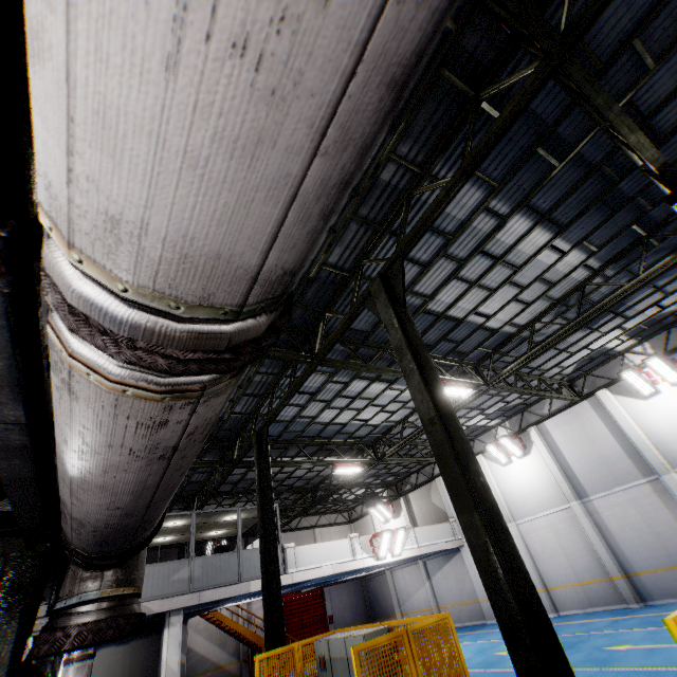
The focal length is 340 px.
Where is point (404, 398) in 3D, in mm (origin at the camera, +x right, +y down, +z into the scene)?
(2965, 2680, 15180)

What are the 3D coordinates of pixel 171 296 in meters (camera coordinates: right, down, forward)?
(-0.27, -0.07, 0.55)

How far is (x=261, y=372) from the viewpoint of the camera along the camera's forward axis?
11.2 metres

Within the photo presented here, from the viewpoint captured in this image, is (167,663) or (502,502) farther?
(502,502)

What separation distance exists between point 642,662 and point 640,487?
27.6 feet

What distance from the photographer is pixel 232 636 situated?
21.9m

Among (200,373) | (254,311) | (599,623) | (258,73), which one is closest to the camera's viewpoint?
(258,73)

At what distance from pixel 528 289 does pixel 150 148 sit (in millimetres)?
12160

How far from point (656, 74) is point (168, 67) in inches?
384

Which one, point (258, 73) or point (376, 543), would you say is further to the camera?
point (376, 543)

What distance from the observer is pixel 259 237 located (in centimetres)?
51

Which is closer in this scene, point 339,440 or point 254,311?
point 254,311

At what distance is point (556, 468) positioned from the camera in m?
17.3

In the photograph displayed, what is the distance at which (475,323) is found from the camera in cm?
1162

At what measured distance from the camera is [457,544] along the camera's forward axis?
21.0 metres

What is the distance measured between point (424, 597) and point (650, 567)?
14.3 metres

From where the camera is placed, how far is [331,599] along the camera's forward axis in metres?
26.7

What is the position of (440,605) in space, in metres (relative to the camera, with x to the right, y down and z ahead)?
(6.68, 17.48, 22.16)

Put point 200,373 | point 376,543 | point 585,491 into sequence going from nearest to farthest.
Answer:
point 200,373 < point 585,491 < point 376,543

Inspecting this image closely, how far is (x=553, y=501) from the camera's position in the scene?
17391mm

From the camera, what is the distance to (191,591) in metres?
13.4

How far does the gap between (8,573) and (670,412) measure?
793 inches

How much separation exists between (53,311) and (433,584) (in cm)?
2864
